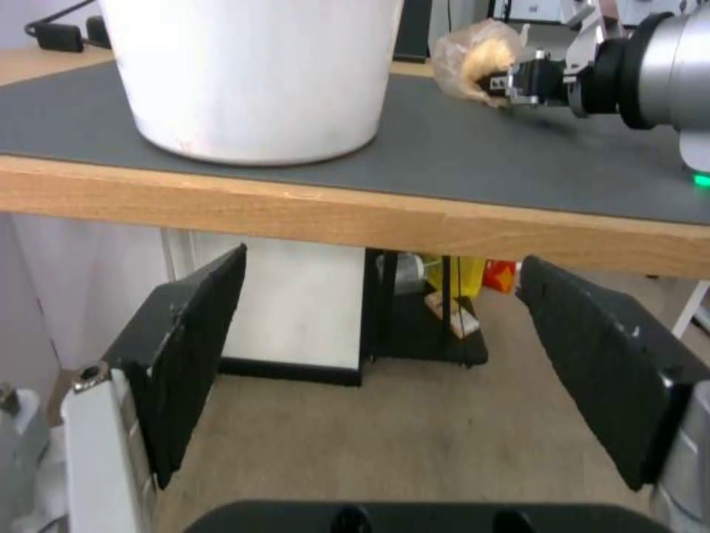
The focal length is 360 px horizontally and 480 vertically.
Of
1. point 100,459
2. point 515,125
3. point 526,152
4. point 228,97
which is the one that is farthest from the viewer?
point 515,125

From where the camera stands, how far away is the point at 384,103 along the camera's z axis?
1.319ft

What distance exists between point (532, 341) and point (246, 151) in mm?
1427

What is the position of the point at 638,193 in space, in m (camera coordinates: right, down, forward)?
(0.212, -0.041, 0.261)

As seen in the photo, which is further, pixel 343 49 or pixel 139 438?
pixel 343 49

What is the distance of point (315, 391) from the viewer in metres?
1.166

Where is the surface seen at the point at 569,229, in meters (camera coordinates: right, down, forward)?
(0.135, -0.018, 0.222)

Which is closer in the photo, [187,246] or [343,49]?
[343,49]

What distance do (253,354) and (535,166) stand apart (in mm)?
1053

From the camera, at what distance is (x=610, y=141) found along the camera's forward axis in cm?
36.0

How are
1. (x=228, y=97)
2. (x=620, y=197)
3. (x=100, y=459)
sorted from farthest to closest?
(x=620, y=197), (x=228, y=97), (x=100, y=459)

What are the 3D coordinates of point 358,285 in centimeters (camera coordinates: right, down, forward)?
(2.0, 3.7, 106.8)

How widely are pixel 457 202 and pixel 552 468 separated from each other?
103.2cm

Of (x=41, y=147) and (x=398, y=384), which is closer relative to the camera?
(x=41, y=147)

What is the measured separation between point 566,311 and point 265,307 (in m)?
1.068

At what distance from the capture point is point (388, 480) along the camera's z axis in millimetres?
962

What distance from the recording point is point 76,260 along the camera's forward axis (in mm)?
1013

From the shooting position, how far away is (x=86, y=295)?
3.460 ft

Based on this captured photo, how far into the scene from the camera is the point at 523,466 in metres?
1.009

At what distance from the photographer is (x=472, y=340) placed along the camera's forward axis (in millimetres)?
1266

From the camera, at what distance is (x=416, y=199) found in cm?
23.1

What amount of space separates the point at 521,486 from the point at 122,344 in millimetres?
1108

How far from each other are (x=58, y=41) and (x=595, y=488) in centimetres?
137.1
